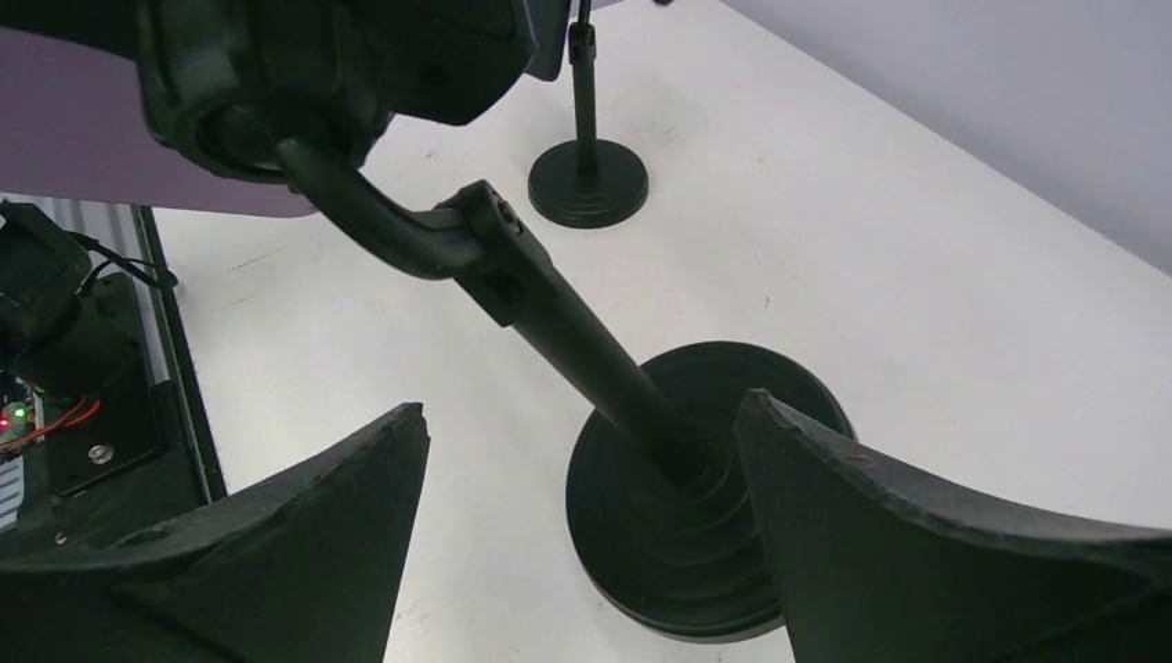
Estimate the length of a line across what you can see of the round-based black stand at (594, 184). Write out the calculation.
Real size ≈ 10.8 cm
Endpoints: (530, 184), (647, 184)
Size in pixels = 647 − 530 = 117 px
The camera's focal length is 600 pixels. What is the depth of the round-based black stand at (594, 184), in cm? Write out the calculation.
Depth = focal length × real size / size in pixels = 600 × 10.8 / 117 = 55.4 cm
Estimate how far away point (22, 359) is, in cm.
38.9
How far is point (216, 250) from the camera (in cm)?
51.8
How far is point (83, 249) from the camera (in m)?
0.388
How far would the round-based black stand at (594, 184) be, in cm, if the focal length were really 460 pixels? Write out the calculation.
Depth = focal length × real size / size in pixels = 460 × 10.8 / 117 = 42.5 cm
